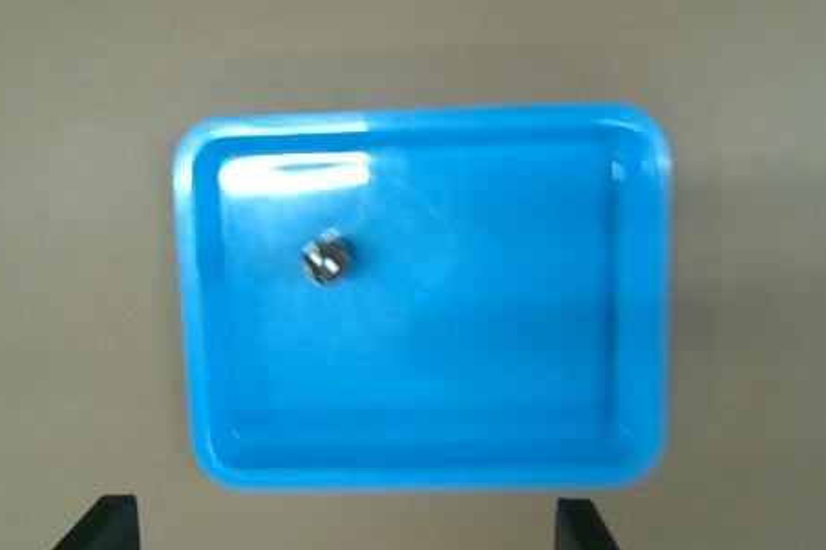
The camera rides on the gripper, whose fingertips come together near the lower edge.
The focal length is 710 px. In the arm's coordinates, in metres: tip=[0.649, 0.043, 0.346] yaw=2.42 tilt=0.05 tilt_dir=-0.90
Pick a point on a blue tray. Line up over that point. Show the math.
Blue tray: at (424, 291)
Spot straight below the gripper: (400, 317)
Gap right in the image ~ 0.018 m
Gap up in the image ~ 0.019 m
Image right, in the arm's axes = (cos(yaw), sin(yaw)) = (cos(2.42), sin(2.42)) = (-0.751, 0.661)
Image up, in the arm's axes = (-sin(yaw), cos(yaw)) = (-0.661, -0.751)
Move = gap right * image right + gap up * image up = 0.018 * (-0.751, 0.661) + 0.019 * (-0.661, -0.751) = (-0.026, -0.002) m
Target = tip + move = (0.649, 0.043) + (-0.026, -0.002) = (0.623, 0.041) m
Distance to move = sqrt((-0.026)**2 + (-0.002)**2) = 0.026 m
Lined up before the move (within 0.02 m)? 0.026 >= 0.02, so no
